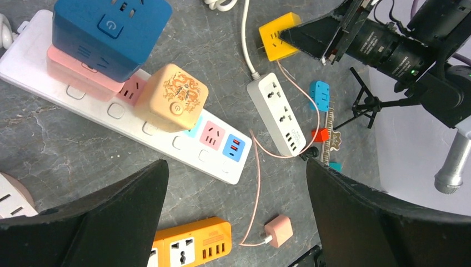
Edge to edge, the white power strip at 264,88 spans 6 cm.
Of the orange power strip at 190,244 and the yellow plug at 279,49, the more distant from the viewpoint is the yellow plug.
